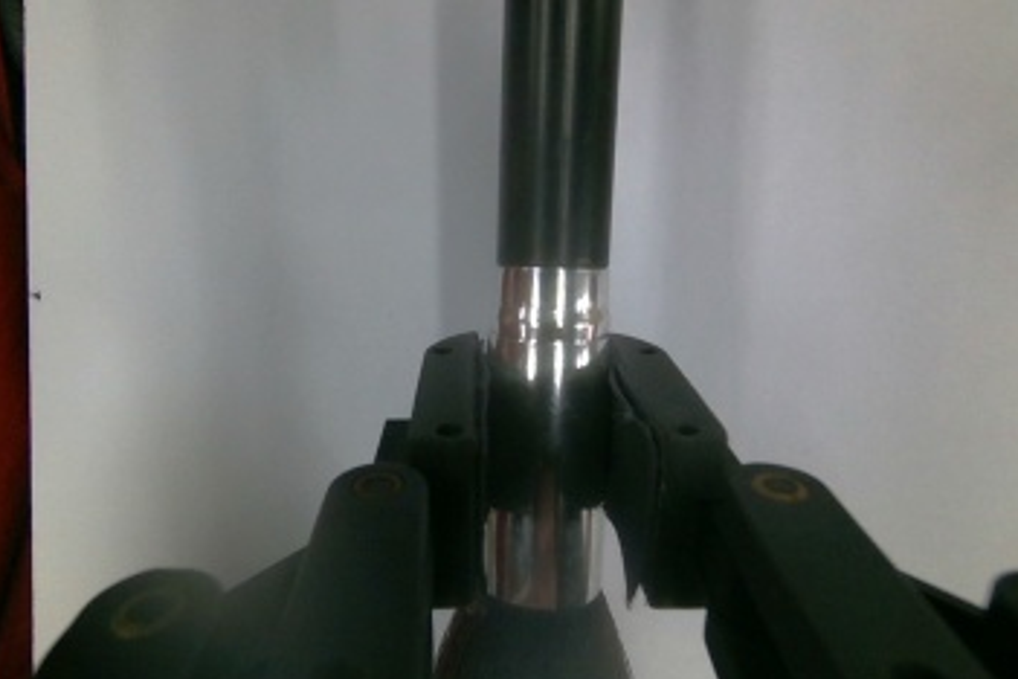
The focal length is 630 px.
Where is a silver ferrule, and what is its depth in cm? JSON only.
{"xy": [546, 343], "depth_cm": 7.5}
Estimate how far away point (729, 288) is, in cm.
15.0
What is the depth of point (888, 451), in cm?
15.1
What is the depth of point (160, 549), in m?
0.160
